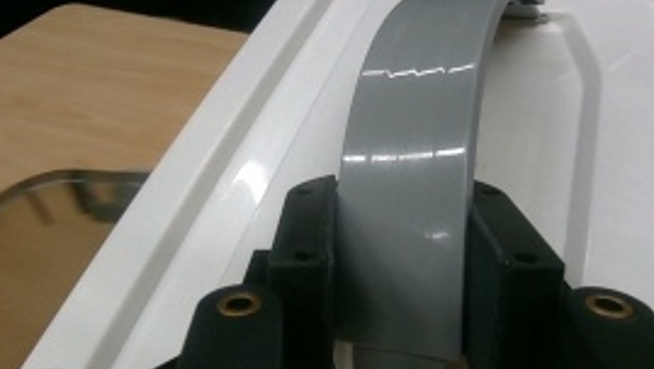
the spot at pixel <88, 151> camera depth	0.483 meters
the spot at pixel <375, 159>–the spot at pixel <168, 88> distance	0.491 meters
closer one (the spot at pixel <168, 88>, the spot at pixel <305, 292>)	the spot at pixel <305, 292>
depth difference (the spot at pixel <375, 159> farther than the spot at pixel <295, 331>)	0.022 meters
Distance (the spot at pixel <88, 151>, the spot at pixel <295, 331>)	0.460 meters
